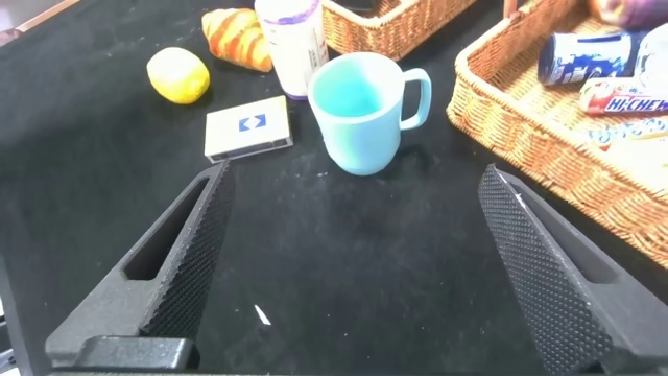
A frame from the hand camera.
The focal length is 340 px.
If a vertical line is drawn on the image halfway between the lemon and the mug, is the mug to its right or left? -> right
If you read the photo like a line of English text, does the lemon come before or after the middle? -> before
